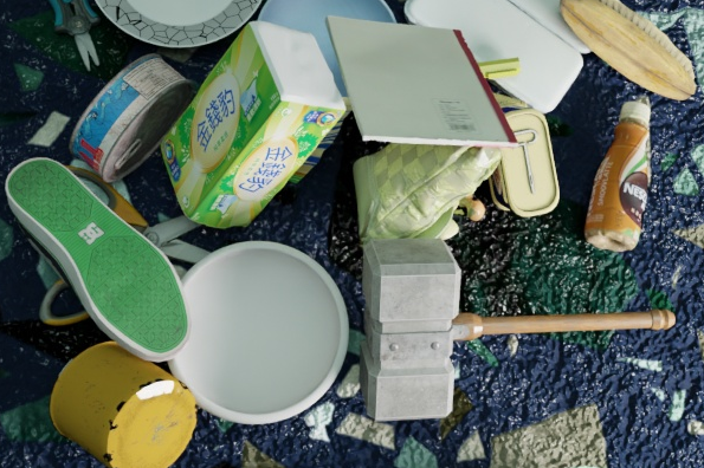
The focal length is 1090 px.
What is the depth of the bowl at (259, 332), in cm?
106.8
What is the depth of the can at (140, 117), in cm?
107.3
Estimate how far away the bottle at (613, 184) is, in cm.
119.5
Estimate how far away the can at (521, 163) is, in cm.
113.8
